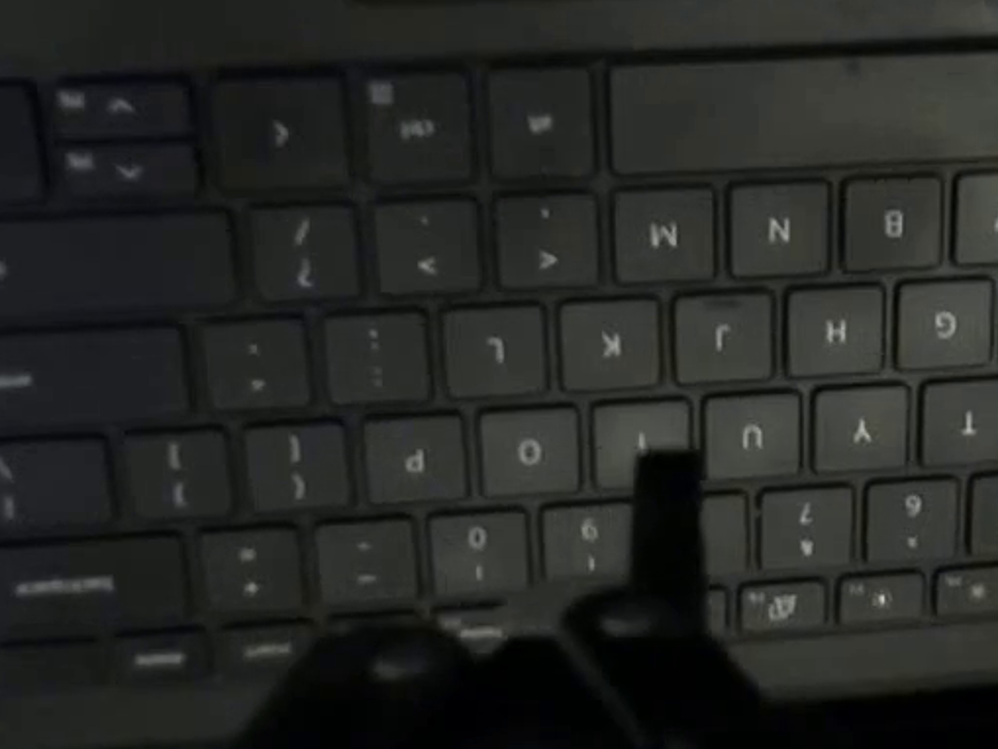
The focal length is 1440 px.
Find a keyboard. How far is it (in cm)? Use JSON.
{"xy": [338, 304], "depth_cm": 22.9}
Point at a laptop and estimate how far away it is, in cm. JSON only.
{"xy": [965, 89], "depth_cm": 22.9}
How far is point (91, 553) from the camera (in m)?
0.234
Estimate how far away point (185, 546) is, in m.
0.238
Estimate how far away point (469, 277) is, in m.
0.228
